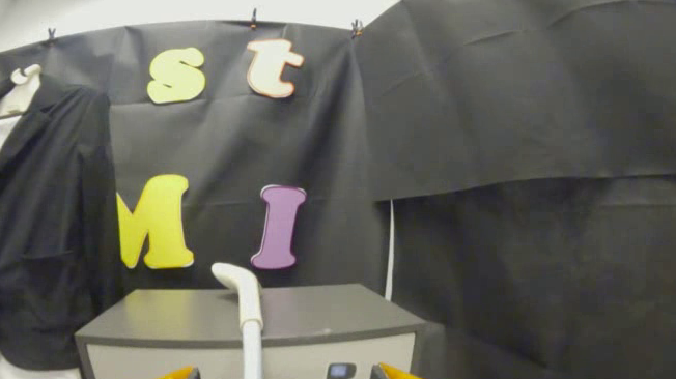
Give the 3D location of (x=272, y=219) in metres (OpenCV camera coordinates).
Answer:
(-0.207, 0.105, 1.038)

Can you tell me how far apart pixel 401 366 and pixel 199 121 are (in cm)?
94.7

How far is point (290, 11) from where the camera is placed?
3.685 ft

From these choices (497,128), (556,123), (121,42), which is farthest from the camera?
(121,42)

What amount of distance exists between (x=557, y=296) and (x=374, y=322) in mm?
397

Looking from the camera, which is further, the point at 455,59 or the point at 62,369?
the point at 455,59

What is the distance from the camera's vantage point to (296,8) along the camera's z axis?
3.700ft

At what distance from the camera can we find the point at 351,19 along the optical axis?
119.4 centimetres

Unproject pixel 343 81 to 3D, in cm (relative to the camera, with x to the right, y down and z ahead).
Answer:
(3.2, -45.0, 114.9)

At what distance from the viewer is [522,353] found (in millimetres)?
571

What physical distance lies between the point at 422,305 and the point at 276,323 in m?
0.598

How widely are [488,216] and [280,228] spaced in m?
0.636

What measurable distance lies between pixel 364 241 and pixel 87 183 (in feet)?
2.691

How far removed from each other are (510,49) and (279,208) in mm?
847

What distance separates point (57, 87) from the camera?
471mm

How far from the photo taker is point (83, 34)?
0.866 metres

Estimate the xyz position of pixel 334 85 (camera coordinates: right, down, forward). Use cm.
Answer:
(-0.2, -42.5, 113.3)

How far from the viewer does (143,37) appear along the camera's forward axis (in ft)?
3.103

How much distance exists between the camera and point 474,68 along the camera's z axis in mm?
679

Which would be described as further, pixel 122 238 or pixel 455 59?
pixel 122 238

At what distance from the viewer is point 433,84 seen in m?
0.811

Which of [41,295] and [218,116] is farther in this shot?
[218,116]

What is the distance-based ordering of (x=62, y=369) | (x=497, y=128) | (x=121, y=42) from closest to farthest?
1. (x=62, y=369)
2. (x=497, y=128)
3. (x=121, y=42)
